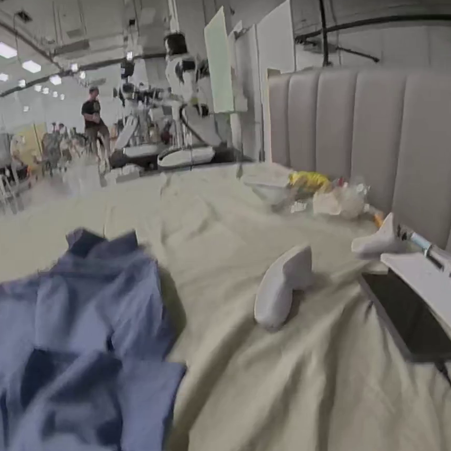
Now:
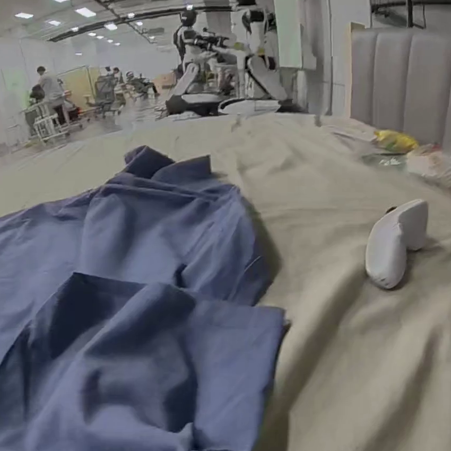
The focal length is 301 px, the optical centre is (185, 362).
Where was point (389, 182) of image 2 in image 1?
[294, 228]
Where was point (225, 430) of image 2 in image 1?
[140, 447]
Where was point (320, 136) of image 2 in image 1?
[238, 190]
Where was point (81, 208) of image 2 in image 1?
[33, 288]
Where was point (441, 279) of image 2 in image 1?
[325, 309]
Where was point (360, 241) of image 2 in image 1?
[253, 291]
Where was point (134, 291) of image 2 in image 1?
[77, 357]
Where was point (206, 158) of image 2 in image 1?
[132, 233]
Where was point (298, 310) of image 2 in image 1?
[196, 357]
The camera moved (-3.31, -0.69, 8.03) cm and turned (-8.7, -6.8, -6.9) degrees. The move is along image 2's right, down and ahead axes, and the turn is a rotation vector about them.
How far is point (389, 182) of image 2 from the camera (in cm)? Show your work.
Match in image 1: (294, 228)
Lens distortion: too large to triangulate
Depth ≈ 33.6 cm
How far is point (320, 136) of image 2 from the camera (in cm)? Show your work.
Match in image 1: (238, 190)
Lens distortion: too large to triangulate
Depth ≈ 49.4 cm
